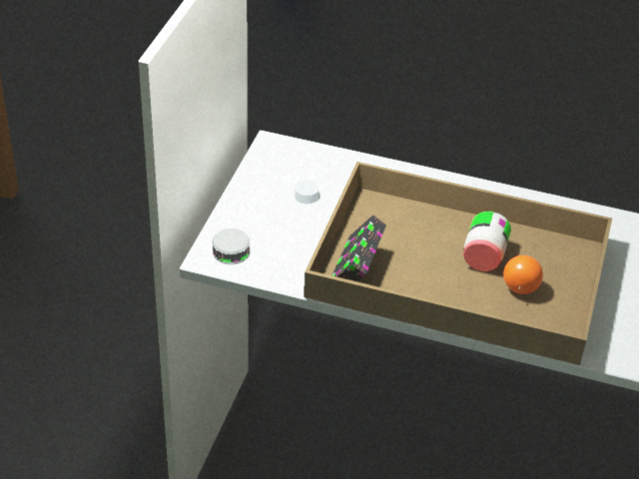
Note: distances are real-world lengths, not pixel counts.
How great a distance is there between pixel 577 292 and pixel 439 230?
34.8cm

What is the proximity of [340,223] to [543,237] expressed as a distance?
0.465 metres

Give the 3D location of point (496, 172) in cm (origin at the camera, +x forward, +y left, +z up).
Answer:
(454.5, -63.7, 24.2)

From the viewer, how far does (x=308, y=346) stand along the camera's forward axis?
12.719ft

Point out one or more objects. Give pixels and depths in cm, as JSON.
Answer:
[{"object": "jar", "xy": [486, 240], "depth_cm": 274.9}, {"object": "can", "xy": [231, 245], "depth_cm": 278.7}]

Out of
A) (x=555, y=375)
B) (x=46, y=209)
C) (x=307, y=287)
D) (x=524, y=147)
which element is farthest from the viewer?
(x=524, y=147)

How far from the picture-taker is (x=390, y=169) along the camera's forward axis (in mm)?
2944

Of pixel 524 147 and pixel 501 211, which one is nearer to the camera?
pixel 501 211

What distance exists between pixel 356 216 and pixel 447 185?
22.1 cm

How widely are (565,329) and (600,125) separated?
225.7 cm

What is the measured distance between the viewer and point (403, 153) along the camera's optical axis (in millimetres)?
4608

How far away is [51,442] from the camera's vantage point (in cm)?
356.8

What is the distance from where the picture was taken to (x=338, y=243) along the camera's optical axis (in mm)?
2852

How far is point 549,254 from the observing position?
9.350ft

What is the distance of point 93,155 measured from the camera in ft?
14.880

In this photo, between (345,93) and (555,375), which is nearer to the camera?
(555,375)

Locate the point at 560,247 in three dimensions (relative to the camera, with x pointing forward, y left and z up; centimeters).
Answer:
(286.9, -54.7, -1.9)

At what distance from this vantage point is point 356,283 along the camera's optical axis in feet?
8.709
